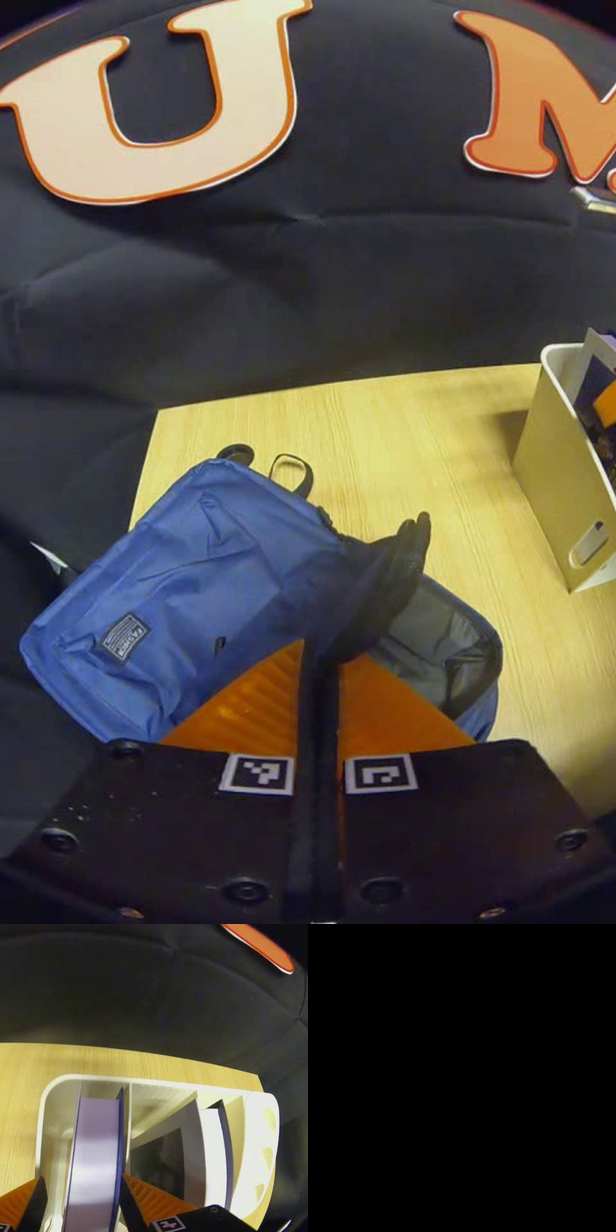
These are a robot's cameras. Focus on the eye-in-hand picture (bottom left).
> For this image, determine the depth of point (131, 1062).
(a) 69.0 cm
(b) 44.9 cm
b
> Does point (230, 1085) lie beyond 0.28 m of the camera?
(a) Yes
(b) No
a
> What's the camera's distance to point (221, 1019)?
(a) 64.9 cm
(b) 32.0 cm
b
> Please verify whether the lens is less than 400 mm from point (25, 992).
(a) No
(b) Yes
b
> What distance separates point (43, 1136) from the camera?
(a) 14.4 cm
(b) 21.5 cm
a
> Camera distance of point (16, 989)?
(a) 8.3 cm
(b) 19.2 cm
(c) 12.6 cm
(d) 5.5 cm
b
